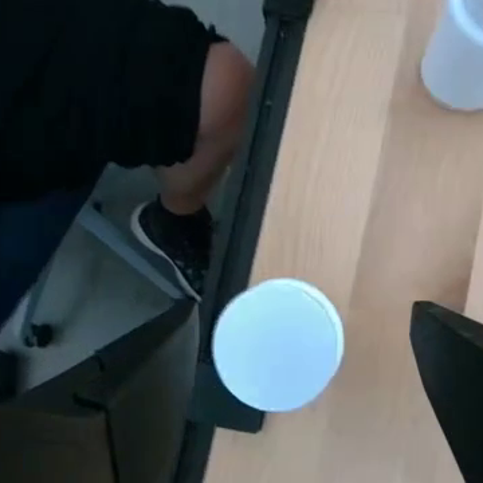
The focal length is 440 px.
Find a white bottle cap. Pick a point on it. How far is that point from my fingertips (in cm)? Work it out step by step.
Where the fingertips would meet: pixel (301, 317), depth ≈ 10.9 cm
White bottle cap: pixel (278, 342), depth ≈ 12.1 cm
Ahead = object depth - fingertip depth = 12.1 - 10.9 = 1.2 cm
Right of the fingertips ≈ -0.5 cm
Down from the fingertips ≈ 0.9 cm
Total distance = √(ahead² + right² + down²) = √(1.2² + (-0.5)² + 0.9²) = 1.6 cm
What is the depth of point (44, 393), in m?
0.062
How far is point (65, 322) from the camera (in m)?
0.954
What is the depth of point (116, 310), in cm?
93.5
